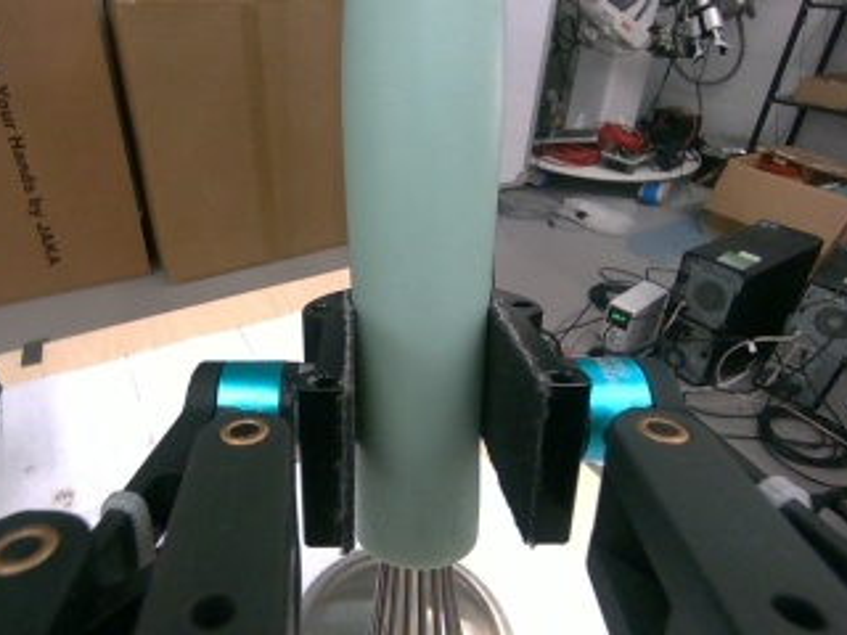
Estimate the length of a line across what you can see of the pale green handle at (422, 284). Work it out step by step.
True span: about 2.3 cm
Edges: (353, 284), (490, 284)
Span in the image = 490 - 353 = 137 px
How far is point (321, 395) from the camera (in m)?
0.074
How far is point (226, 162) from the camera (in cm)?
187.8
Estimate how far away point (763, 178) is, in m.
2.124
